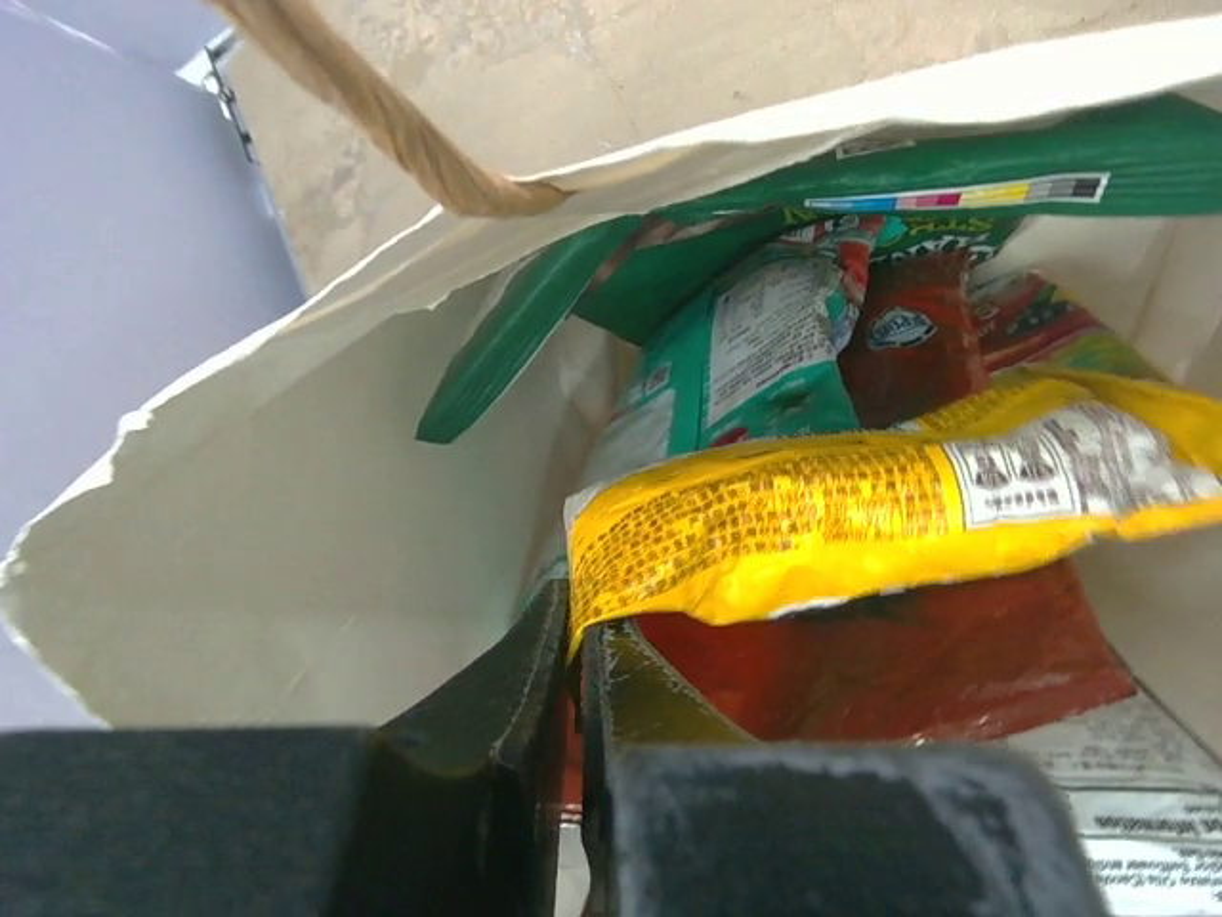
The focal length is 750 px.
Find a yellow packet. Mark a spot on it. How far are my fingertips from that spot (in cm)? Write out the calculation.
Where the fingertips would meet: at (579, 590), depth ≈ 14.8 cm
Yellow packet: at (1054, 459), depth ≈ 13.2 cm
Ahead = object depth − fingertip depth = 13.2 − 14.8 = -1.6 cm
Right of the fingertips ≈ 8.6 cm
Down from the fingertips ≈ -2.6 cm
Straight-line distance = √(ahead² + right² + down²) = √((-1.6)² + 8.6² + (-2.6)²) = 9.1 cm
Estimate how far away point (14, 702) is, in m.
0.288
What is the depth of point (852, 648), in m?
0.172
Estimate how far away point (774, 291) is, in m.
0.246
